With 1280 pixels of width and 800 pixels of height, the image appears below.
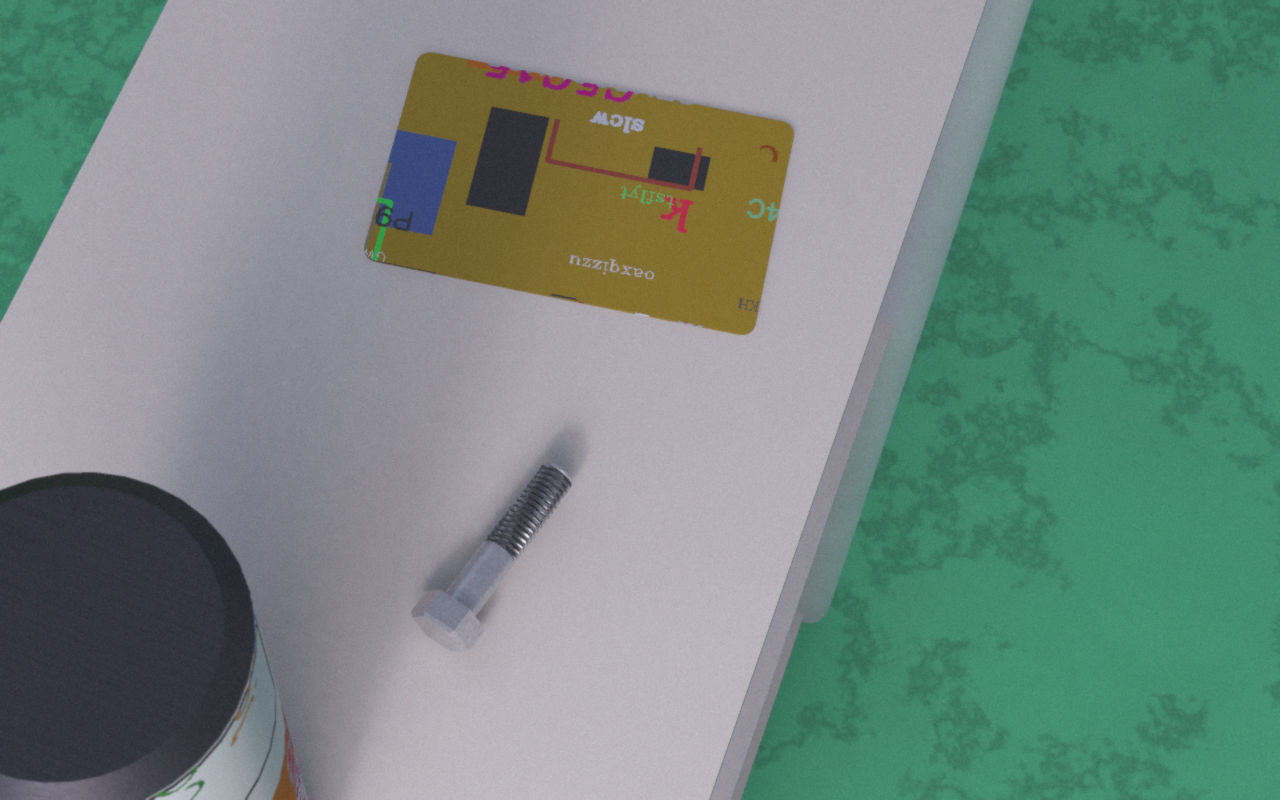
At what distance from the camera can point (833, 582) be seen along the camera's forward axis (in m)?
1.103

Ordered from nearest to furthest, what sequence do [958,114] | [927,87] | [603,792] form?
[603,792] → [927,87] → [958,114]

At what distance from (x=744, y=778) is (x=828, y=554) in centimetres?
11.3

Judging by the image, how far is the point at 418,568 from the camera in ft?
1.659

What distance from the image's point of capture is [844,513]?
3.359ft

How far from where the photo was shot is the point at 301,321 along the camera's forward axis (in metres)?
0.528

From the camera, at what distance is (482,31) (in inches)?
22.06

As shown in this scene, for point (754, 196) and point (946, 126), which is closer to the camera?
point (754, 196)

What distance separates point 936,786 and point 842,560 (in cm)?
11.8

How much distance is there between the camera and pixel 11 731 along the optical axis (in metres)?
0.350

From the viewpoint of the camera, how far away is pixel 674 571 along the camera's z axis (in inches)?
20.00

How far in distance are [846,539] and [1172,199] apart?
0.310 meters

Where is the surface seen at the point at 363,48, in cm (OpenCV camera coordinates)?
(-6.2, -7.9, 55.7)

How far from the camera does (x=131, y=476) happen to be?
20.13 inches

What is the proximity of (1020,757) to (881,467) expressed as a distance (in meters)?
0.153

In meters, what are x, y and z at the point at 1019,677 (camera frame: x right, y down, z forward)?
(0.174, 0.127, 1.139)

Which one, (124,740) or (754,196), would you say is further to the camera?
(754,196)
